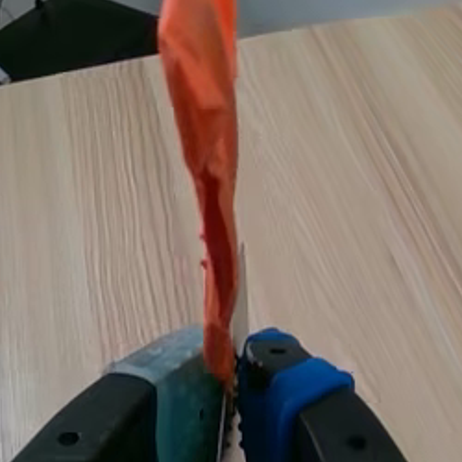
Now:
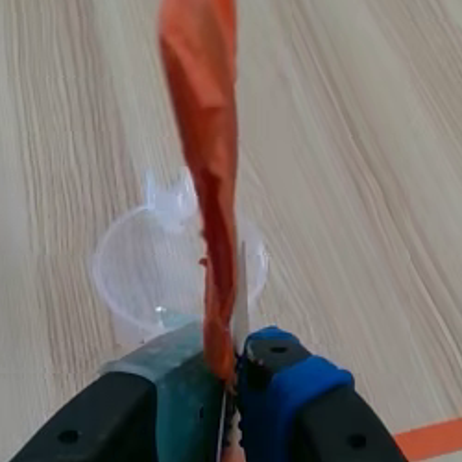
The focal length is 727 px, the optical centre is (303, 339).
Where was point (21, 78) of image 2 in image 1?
[102, 290]
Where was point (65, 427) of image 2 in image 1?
on the gripper
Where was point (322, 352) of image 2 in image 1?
out of view
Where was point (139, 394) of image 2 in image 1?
on the gripper
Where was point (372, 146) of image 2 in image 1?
out of view
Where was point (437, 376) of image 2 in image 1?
out of view
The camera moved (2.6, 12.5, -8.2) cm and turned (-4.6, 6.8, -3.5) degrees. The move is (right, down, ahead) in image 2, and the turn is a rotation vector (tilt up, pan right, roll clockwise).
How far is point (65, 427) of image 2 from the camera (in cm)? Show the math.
Same point in image 1: it moves with the camera, so can't triangulate
Estimated depth ≈ 9.0 cm
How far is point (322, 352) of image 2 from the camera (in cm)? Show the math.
Same point in image 1: out of view, so can't triangulate
Estimated depth ≈ 48.2 cm
